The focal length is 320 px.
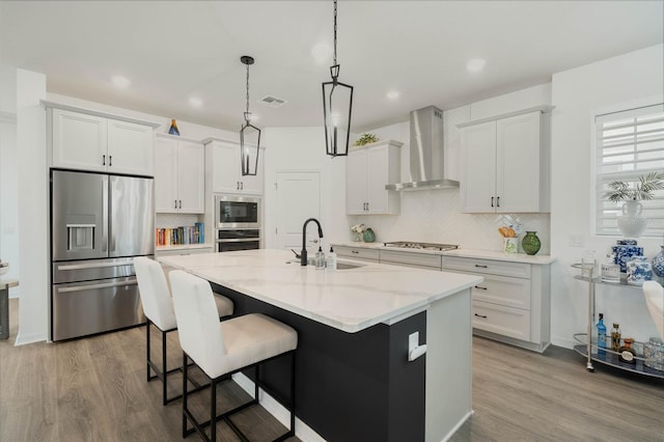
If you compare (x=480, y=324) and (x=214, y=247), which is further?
(x=214, y=247)

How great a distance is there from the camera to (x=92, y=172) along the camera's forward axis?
3.54 metres

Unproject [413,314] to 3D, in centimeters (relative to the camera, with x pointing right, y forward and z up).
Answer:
(40, 154, -46)

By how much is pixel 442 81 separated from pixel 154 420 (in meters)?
3.95

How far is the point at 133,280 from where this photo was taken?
374 centimetres

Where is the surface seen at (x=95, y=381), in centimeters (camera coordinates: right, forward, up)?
(-188, 253, -128)

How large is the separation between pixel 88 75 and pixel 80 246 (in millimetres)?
1818

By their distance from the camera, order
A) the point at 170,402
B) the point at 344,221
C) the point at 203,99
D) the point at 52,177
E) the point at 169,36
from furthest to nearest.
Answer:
the point at 344,221, the point at 203,99, the point at 52,177, the point at 169,36, the point at 170,402

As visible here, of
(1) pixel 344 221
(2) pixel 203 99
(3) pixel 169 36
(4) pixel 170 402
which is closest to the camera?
(4) pixel 170 402

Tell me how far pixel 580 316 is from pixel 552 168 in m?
1.52

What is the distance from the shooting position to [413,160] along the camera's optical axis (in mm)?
4543

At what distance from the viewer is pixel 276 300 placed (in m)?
1.47

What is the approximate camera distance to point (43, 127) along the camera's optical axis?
3355mm

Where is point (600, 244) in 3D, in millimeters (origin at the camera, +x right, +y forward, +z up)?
(2570, 3041, -224)

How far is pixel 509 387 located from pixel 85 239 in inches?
170

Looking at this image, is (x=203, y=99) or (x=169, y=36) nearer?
(x=169, y=36)

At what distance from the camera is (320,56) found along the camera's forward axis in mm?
2967

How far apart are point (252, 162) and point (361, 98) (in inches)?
79.3

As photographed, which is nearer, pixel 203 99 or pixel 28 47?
pixel 28 47

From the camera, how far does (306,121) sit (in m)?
5.04

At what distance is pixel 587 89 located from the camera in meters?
3.11

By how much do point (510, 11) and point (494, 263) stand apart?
2.26 m

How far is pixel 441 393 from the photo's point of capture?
5.83 feet
